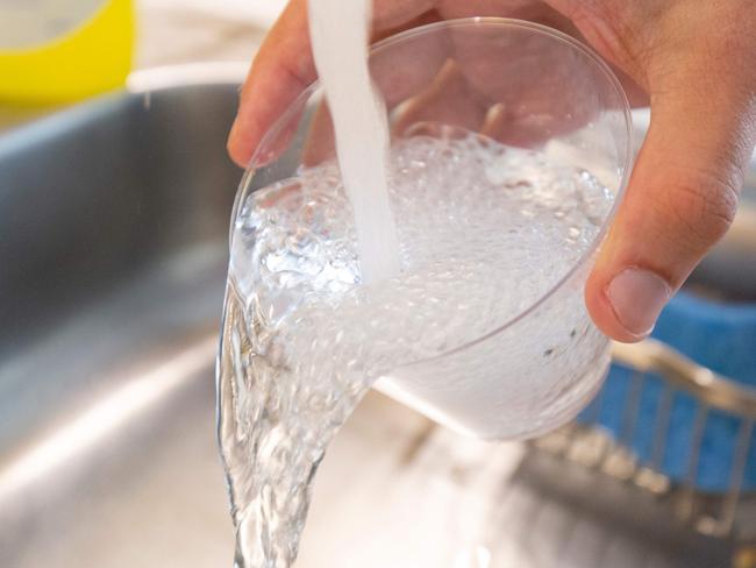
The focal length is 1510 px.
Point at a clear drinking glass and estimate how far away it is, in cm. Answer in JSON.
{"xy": [506, 112], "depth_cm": 32.9}
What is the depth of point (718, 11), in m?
0.290
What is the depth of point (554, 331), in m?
0.271
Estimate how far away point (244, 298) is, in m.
0.293
